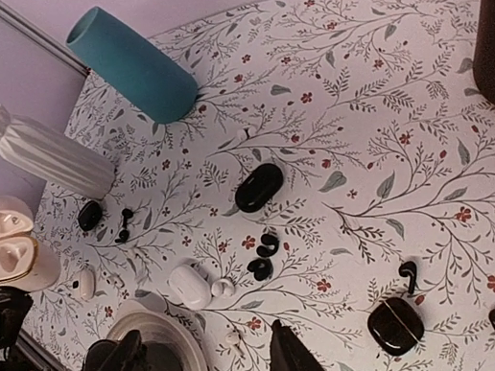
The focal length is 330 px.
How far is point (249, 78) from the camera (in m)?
0.478
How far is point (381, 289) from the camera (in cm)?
27.4
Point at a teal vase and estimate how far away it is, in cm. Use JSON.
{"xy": [132, 66], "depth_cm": 43.4}
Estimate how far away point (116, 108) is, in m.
0.664
